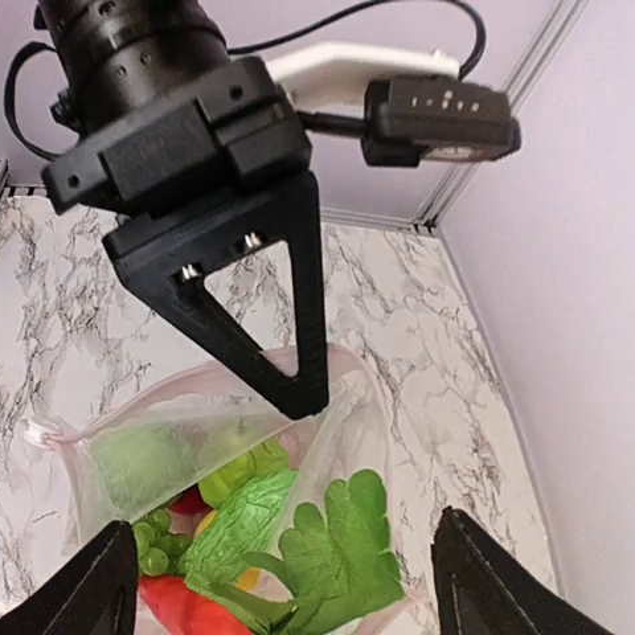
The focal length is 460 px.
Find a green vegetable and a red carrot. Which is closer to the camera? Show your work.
Green vegetable: at (269, 457), depth ≈ 30.4 cm
Red carrot: at (184, 611), depth ≈ 18.3 cm
Comparison: 18.3 < 30.4
Closer to the camera: red carrot
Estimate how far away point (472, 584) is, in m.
0.071
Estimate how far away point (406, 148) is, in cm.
13.7
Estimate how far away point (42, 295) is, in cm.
48.1
